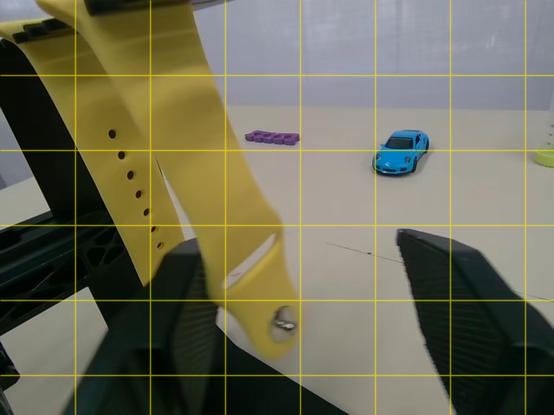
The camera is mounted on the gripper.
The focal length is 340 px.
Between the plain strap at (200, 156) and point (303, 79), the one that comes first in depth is the plain strap at (200, 156).
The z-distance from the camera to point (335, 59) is 32.1 inches.
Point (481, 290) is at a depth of 2.6 inches.
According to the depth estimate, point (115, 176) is 4.3 inches from the camera.
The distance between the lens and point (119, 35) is 2.4 inches.
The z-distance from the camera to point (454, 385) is 2.8 inches.
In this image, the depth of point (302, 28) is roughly 32.4 inches.
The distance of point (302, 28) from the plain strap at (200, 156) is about 34.2 inches.
